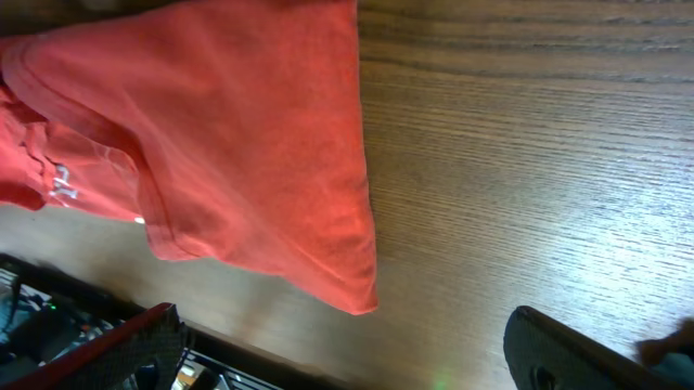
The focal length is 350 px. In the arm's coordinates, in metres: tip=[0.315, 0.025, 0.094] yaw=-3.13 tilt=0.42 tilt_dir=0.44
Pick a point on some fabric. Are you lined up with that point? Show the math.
Fabric: at (234, 140)
Going straight down, the gripper lands at: (424, 154)
Gap right in the picture ≈ -0.102 m
Gap up in the picture ≈ -0.004 m
Picture right, in the arm's axes = (cos(yaw), sin(yaw)) = (cos(-3.13), sin(-3.13)) = (-1.000, -0.012)
Picture up, in the arm's axes = (-sin(yaw), cos(yaw)) = (0.012, -1.000)
Move = gap right × picture right + gap up × picture up = -0.102 × (-1.000, -0.012) + (-0.004) × (0.012, -1.000) = (0.102, 0.005) m
Goal = tip + move = (0.315, 0.025) + (0.102, 0.005) = (0.417, 0.030) m
Distance to move = √(0.102² + 0.005²) = 0.102 m
Lined up (within 0.02 m)? 0.102 ≥ 0.02, so no
